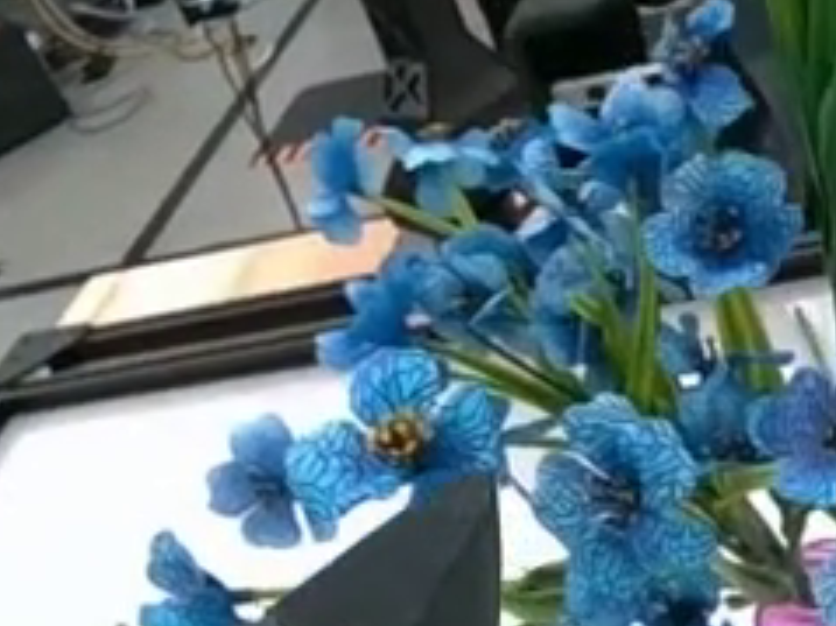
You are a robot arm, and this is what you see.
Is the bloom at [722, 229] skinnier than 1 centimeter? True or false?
False.
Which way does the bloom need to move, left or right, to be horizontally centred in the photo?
Left.
